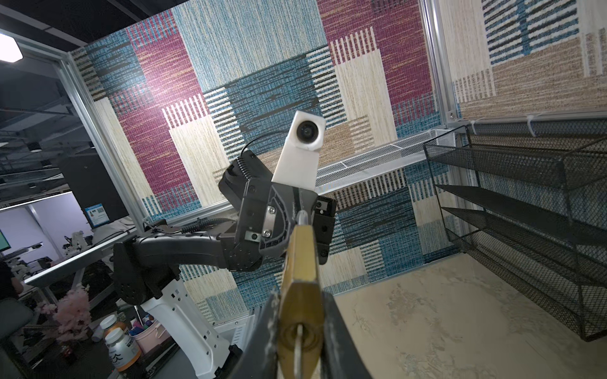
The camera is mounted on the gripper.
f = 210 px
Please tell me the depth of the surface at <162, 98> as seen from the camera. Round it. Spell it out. Sixty-four centimetres.
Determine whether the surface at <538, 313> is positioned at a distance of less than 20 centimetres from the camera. No.
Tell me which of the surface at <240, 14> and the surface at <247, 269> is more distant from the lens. The surface at <240, 14>.
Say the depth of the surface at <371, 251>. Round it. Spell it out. Seventy-six centimetres.
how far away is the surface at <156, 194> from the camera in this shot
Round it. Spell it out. Seventy centimetres.
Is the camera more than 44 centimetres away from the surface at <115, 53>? Yes.
